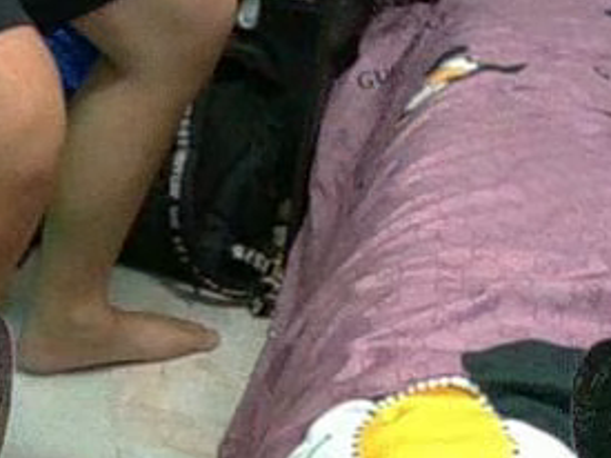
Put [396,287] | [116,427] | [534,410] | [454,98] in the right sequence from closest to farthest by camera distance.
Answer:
[534,410] < [396,287] < [454,98] < [116,427]

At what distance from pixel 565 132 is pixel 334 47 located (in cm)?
49.3

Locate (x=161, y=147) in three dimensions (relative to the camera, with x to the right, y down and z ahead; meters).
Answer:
(-0.144, -0.080, 0.902)

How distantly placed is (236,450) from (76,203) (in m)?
0.31

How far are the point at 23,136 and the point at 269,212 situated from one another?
696 millimetres

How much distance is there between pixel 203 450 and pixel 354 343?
1.743 feet

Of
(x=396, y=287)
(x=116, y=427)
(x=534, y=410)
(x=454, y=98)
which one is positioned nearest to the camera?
(x=534, y=410)

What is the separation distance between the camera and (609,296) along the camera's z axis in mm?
491

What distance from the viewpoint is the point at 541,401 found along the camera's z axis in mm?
408

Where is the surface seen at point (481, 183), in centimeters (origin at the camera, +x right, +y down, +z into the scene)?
(11.7, -3.0, 62.5)

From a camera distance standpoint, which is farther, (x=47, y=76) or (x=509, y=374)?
(x=47, y=76)

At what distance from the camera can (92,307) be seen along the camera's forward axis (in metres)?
0.99

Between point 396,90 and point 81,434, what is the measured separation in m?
0.53

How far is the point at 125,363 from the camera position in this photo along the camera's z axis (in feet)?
3.50

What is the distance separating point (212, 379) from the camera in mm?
1066

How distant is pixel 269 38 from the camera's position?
1.15 meters

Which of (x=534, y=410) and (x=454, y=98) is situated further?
(x=454, y=98)

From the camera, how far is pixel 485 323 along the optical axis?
46.7 cm

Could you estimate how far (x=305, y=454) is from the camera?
1.346 ft

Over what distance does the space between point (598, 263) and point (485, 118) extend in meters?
0.24

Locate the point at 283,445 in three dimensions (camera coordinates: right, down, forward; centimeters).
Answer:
(-1.1, 10.7, 44.0)

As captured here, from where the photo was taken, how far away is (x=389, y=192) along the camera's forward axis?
2.120 feet

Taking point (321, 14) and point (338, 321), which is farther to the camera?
point (321, 14)
